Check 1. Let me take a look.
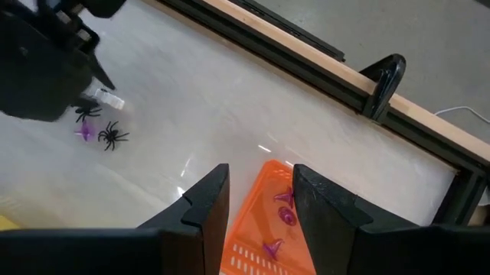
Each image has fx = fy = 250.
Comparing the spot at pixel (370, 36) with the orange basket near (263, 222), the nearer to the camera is the orange basket near (263, 222).
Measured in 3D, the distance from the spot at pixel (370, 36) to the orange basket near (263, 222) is one thousand one hundred sixty-four millimetres.
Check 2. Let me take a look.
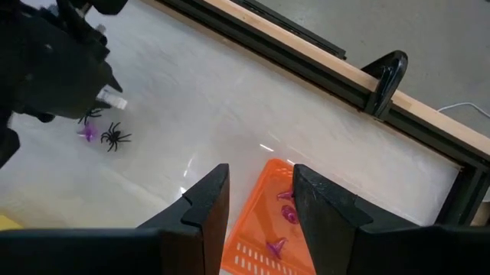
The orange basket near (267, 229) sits two hundred seventy-eight millimetres from the camera.
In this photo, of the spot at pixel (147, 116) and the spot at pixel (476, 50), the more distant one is the spot at pixel (476, 50).
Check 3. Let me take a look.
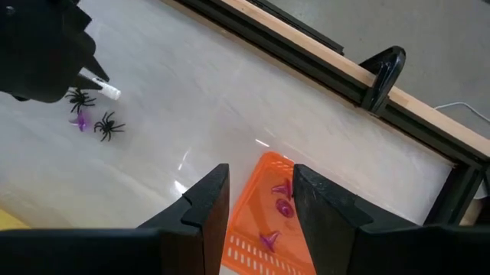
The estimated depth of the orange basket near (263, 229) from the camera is two hundred seventy-eight millimetres.
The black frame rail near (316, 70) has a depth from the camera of two hundred seventy-six millimetres.
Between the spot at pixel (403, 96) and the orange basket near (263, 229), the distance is two hundred twenty-one millimetres.
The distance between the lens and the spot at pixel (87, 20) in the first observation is two hundred eighty-eight millimetres.
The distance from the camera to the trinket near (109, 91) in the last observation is two hundred seventy-seven millimetres.
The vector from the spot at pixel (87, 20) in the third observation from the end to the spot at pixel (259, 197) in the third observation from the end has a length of two hundred eighty-six millimetres.
